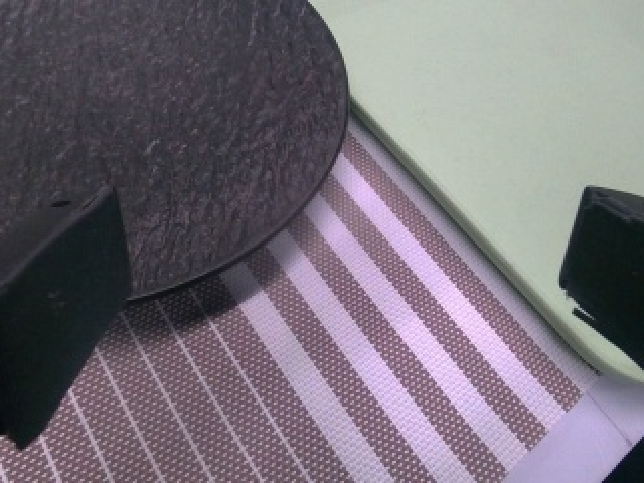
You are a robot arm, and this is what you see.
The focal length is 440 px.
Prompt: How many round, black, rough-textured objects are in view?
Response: There is one round, black, rough-textured object.

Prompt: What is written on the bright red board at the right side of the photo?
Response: The board at the right is pale green rather than red, and no writing can be seen on it.

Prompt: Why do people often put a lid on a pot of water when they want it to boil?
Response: A lid traps heat and steam, so the water boils sooner.

Prompt: Tell me how far into the scene pixel (216, 457) sits, measured from the camera.
Response: approx. 14.4 centimeters

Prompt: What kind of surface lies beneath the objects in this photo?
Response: They are on a woven mat with brown and whitish stripes.

Prompt: In three-dimensional space, how far apart are pixel (296, 260) and the plate at (111, 121)?
Response: approx. 10.2 centimeters

Prompt: As seen in the photo, which lies farther from the camera: the plate at (111, 121) or pixel (630, 443)?
Response: the plate at (111, 121)

Prompt: Guess how far pixel (168, 437) is from the lens.
Response: approx. 14.5 centimeters

